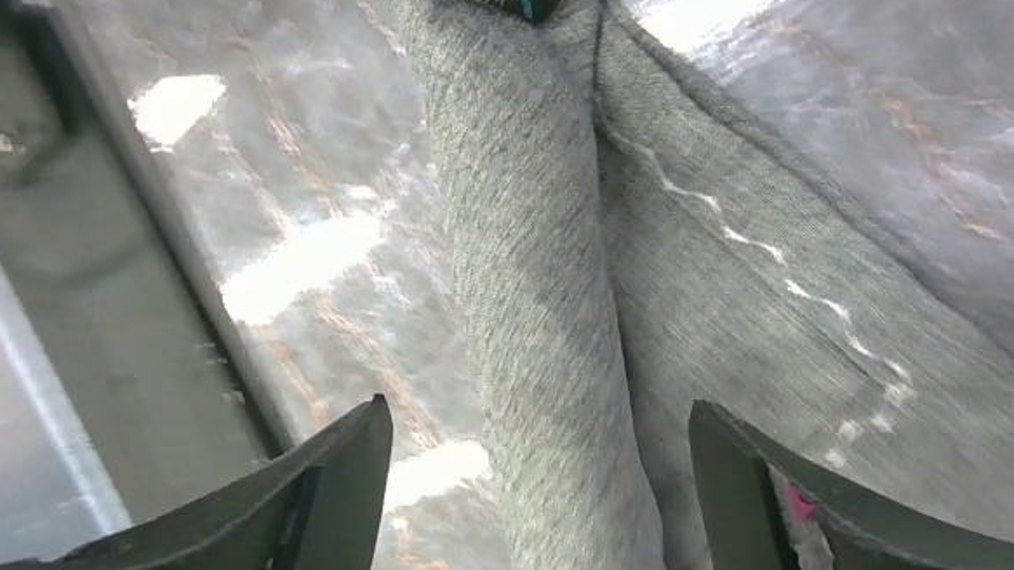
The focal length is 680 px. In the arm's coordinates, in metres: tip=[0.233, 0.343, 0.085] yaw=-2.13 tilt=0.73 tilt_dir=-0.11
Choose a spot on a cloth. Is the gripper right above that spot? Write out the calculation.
Cloth: at (653, 259)
Going straight down, the gripper lands at: (588, 372)
Gap right in the picture ≈ 0.010 m
Gap up in the picture ≈ 0.026 m
Picture right, in the arm's axes = (cos(yaw), sin(yaw)) = (cos(-2.13), sin(-2.13)) = (-0.531, -0.848)
Picture up, in the arm's axes = (-sin(yaw), cos(yaw)) = (0.848, -0.531)
Move = gap right · picture right + gap up · picture up = 0.010 · (-0.531, -0.848) + 0.026 · (0.848, -0.531) = (0.017, -0.022) m
Goal = tip + move = (0.233, 0.343) + (0.017, -0.022) = (0.250, 0.321) m
Length of the move = √(0.017² + (-0.022)²) = 0.028 m
Lined up (within 0.02 m)? 0.028 ≥ 0.02, so no
